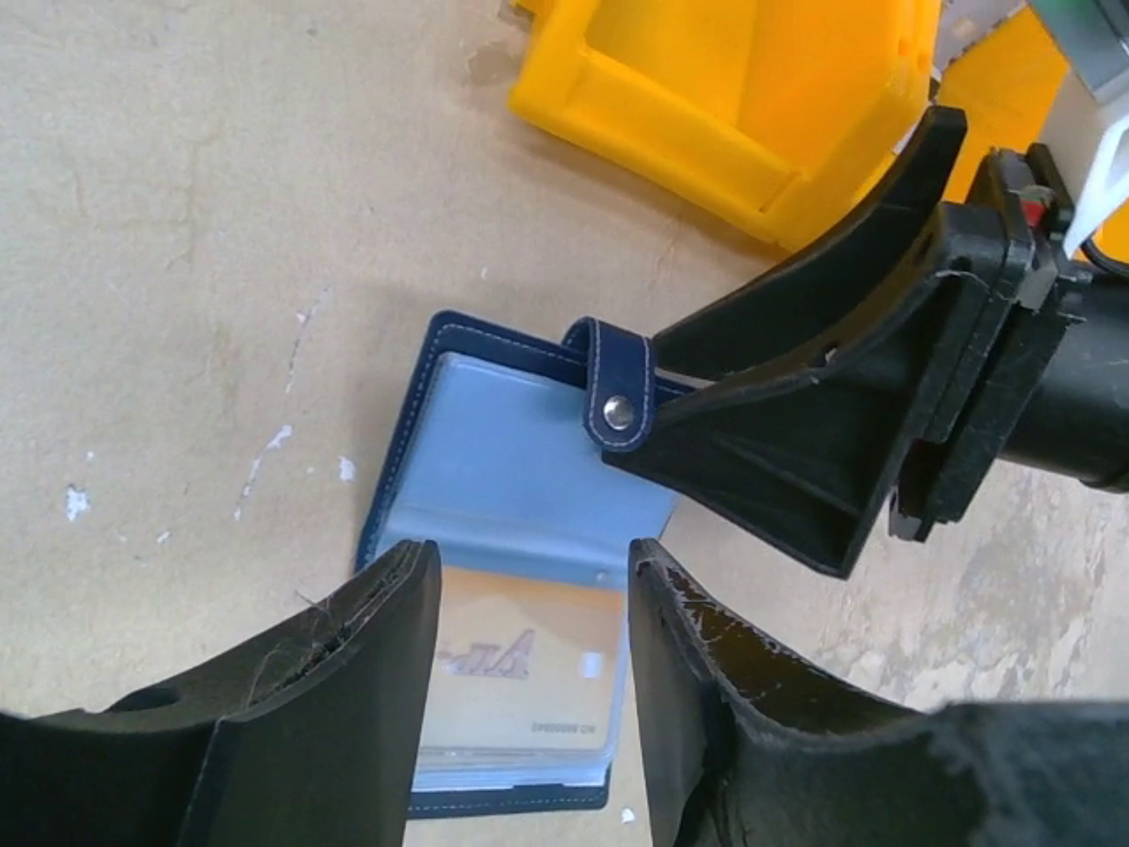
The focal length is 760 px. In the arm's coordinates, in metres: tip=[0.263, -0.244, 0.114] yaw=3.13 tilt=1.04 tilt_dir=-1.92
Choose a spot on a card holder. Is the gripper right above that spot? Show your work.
Card holder: pixel (500, 486)
Spot straight below the gripper: (379, 545)
Error right in the picture ≈ 0.031 m
Error up in the picture ≈ 0.018 m
Picture right, in the arm's axes = (cos(yaw), sin(yaw)) = (cos(3.13), sin(3.13)) = (-1.000, 0.012)
Picture up, in the arm's axes = (-sin(yaw), cos(yaw)) = (-0.012, -1.000)
Move = error right × picture right + error up × picture up = 0.031 × (-1.000, 0.012) + 0.018 × (-0.012, -1.000) = (-0.031, -0.018) m
New position = tip + move = (0.263, -0.244) + (-0.031, -0.018) = (0.232, -0.262) m
Distance to move = √((-0.031)² + (-0.018)²) = 0.036 m
Lined up (within 0.02 m)? 0.036 ≥ 0.02, so no
